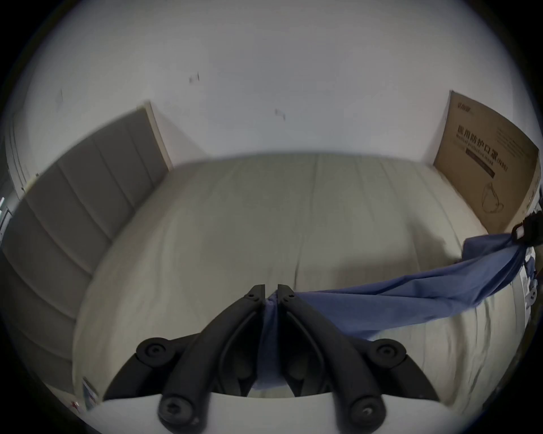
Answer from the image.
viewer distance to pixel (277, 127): 60.3 centimetres
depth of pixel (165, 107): 51.1 centimetres
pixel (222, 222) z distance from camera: 38.2 centimetres
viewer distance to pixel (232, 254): 31.3 centimetres
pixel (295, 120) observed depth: 57.6 centimetres
